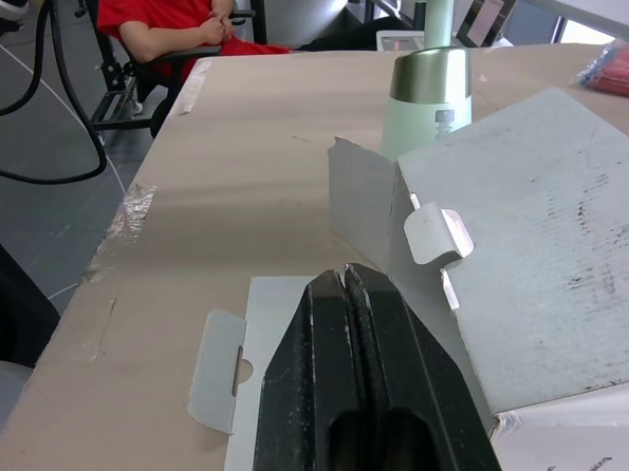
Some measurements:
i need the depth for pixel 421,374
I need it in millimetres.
63 millimetres

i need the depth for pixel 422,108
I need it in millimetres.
278 millimetres

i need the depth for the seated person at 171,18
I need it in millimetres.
1101 millimetres

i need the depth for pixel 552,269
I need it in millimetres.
140 millimetres

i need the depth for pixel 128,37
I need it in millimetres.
1008 millimetres

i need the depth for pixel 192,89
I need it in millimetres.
536 millimetres

